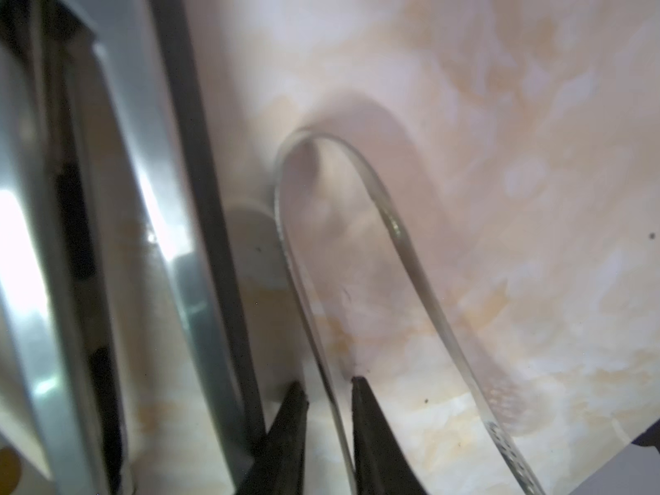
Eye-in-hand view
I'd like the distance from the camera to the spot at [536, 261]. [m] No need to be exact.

Depth: 0.09 m.

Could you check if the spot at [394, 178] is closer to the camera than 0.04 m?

No

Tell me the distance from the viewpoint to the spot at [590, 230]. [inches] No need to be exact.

Approximately 4 in.

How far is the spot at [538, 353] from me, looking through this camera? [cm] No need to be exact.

Somewhere near 12 cm.

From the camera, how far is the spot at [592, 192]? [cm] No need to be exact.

That's 9 cm.

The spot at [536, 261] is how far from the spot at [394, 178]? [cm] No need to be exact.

6 cm or so.

